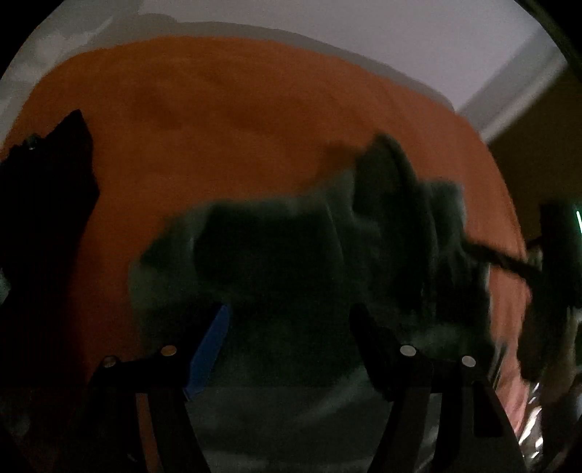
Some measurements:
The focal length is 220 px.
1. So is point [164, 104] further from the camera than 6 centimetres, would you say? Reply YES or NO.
YES.
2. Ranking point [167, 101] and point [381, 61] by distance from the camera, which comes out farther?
Point [381, 61].
